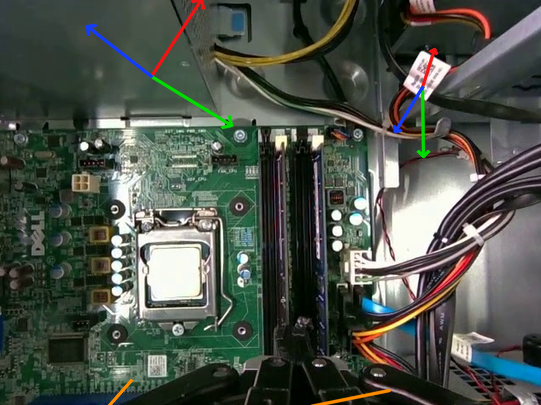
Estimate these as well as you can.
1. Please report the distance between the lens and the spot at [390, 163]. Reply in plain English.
About 21.6 cm from the camera.
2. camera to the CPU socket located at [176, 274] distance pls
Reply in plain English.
I'd say 19.8 cm.
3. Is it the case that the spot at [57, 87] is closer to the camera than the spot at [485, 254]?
Yes
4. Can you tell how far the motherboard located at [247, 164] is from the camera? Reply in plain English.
Roughly 20.8 cm from the viewpoint.
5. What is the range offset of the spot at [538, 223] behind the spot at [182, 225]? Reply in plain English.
Depth difference is 3.3 cm.
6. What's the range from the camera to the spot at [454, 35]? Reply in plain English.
Around 19.6 cm.
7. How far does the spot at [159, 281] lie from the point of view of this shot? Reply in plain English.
Roughly 19.8 cm.
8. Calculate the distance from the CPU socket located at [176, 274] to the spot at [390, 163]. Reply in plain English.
It comes to 14.9 cm.
